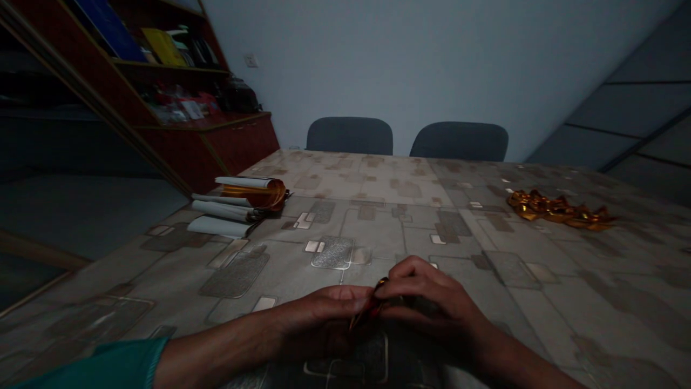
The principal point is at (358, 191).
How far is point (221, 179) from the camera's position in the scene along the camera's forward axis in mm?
388

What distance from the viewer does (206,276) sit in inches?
10.31

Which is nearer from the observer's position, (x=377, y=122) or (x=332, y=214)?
(x=332, y=214)

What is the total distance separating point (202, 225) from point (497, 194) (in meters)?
0.734

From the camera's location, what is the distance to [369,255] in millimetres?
302

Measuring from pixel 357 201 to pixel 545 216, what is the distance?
0.442 metres

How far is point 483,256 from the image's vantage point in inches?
12.15

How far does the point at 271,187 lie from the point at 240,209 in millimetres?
112

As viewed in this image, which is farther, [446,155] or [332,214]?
[446,155]

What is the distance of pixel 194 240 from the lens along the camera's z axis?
319mm

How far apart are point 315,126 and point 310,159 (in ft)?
0.831

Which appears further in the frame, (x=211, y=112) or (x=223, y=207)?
(x=211, y=112)

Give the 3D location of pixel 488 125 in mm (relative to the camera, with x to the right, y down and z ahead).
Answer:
(531, -360, 695)

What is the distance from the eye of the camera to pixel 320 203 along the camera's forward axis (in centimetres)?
43.1

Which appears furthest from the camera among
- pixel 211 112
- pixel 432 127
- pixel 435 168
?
pixel 211 112

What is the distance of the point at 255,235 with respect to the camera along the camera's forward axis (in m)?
0.331

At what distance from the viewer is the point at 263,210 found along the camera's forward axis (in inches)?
13.89

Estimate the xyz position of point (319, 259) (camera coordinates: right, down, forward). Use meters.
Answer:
(-0.067, 0.154, 0.290)

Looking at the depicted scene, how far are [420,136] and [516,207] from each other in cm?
49.5

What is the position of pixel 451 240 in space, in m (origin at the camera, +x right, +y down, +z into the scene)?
(0.185, 0.128, 0.340)

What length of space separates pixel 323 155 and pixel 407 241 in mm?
558

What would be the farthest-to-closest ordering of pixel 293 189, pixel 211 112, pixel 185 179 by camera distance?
1. pixel 211 112
2. pixel 185 179
3. pixel 293 189

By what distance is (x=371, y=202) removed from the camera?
0.438m
